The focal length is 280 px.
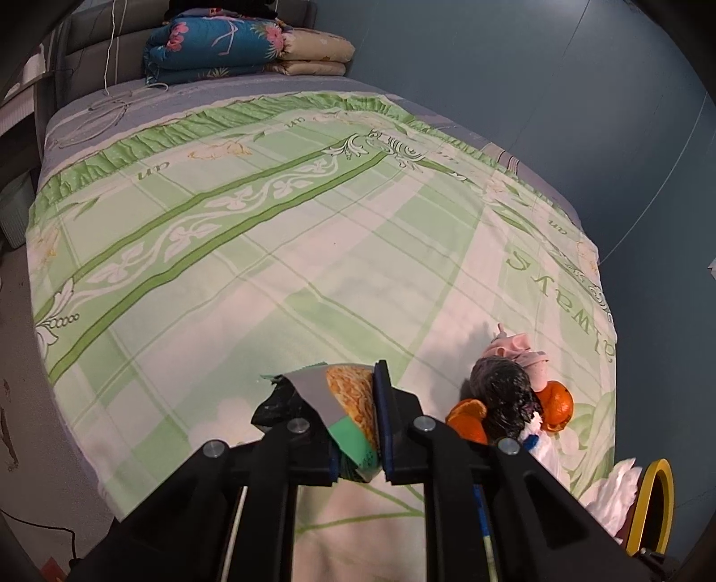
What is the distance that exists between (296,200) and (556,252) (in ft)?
1.878

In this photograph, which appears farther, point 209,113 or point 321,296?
point 209,113

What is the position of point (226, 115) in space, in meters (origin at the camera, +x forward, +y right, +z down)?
(0.501, -0.323, -0.462)

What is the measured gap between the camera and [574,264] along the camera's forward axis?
0.528 m

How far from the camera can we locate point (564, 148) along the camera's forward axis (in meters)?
1.010

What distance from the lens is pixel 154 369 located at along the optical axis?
0.163 meters

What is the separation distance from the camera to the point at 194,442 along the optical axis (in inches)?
5.70

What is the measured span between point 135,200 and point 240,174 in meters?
0.165

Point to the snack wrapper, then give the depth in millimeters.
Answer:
(349, 403), 89 millimeters

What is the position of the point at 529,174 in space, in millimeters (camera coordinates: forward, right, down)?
(1042, 832, -630)

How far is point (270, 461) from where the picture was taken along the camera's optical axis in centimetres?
6.2

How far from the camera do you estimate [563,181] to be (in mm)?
1124

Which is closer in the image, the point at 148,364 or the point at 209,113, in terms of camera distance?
the point at 148,364

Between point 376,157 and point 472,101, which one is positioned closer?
point 376,157

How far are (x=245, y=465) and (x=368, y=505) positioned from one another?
135mm

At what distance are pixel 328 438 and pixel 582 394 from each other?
1.313 feet

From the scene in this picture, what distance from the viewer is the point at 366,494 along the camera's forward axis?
15.9 cm

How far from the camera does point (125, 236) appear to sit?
0.223 metres
